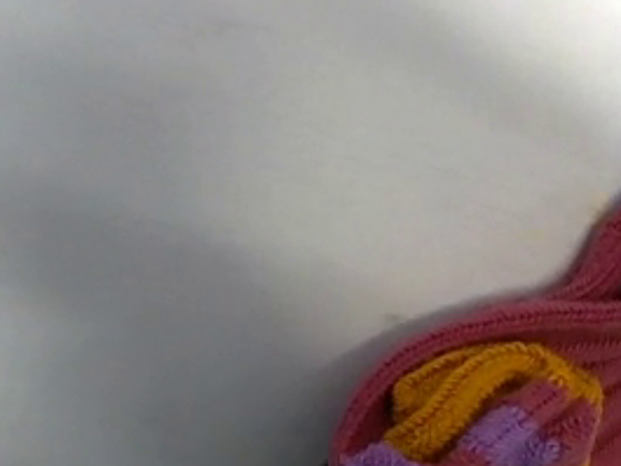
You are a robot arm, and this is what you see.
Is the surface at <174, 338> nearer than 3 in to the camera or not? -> No
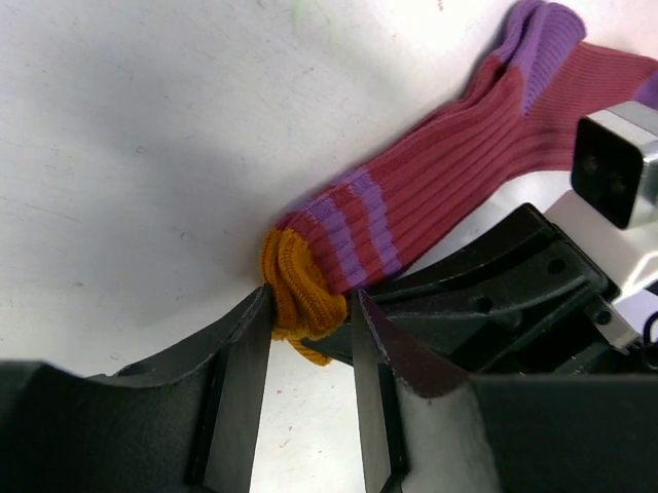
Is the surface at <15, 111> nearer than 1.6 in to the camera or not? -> No
